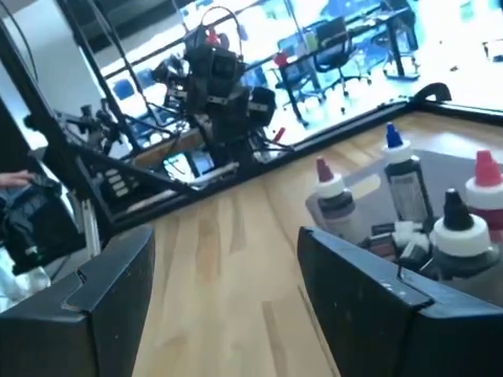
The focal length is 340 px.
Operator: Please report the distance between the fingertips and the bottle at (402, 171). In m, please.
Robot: 0.319
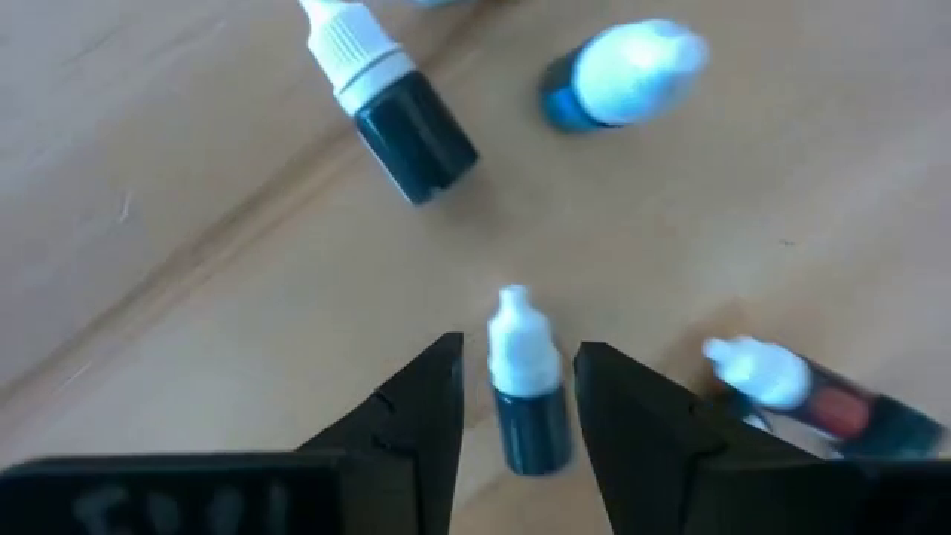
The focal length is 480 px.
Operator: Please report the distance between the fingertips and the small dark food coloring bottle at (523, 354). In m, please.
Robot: 0.006
